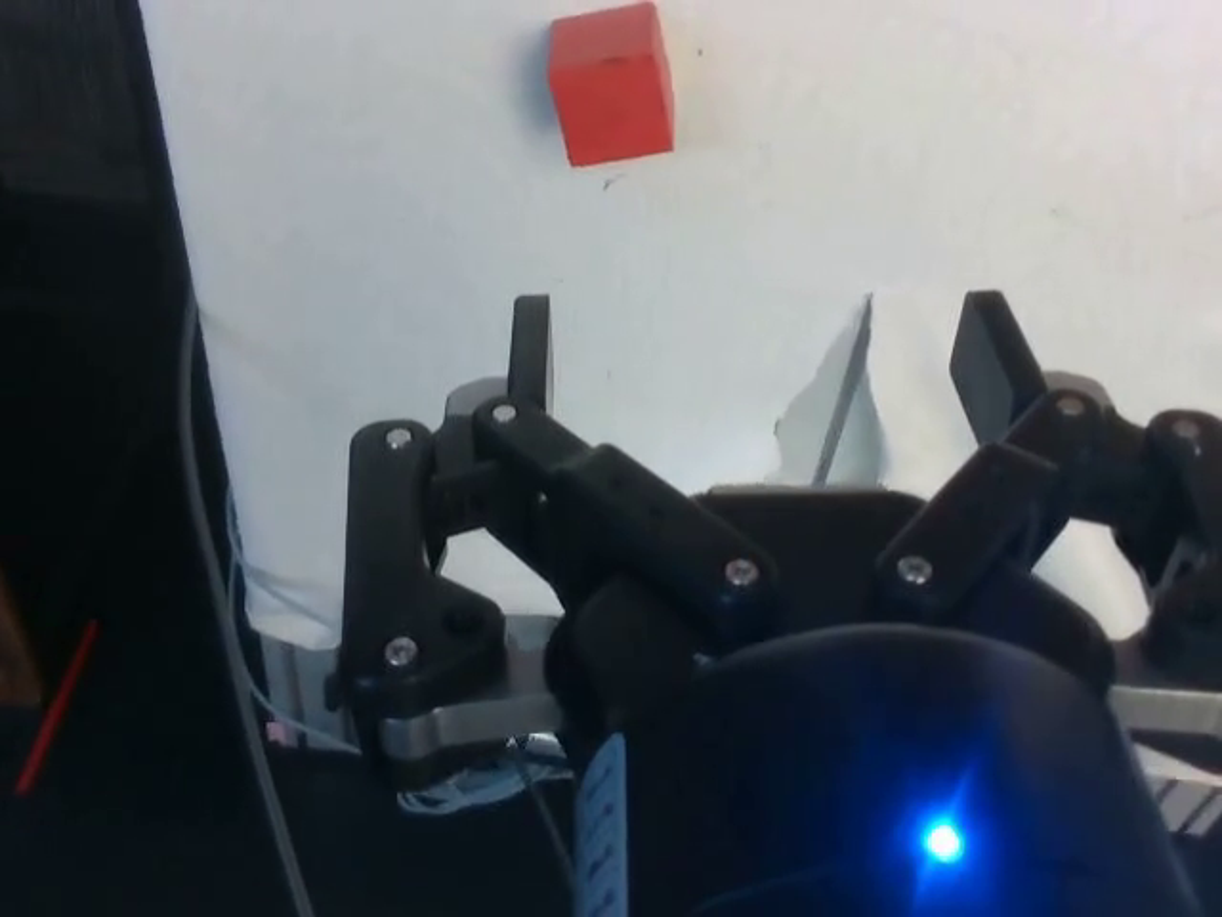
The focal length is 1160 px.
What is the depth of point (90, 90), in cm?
140.9
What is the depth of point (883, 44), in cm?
54.5
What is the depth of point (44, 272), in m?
1.402
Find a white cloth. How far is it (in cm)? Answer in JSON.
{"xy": [993, 174], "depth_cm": 58.7}
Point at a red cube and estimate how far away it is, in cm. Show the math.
Location: (611, 85)
Endpoints: (552, 97), (668, 73)
Span in the image = sqrt((668 - 552)**2 + (97 - 73)**2) = 118 px
Real span ~ 5.2 cm
Distance from the camera = focal length * real span / span in the image = 1160 * 5.2 / 118 = 51.1 cm
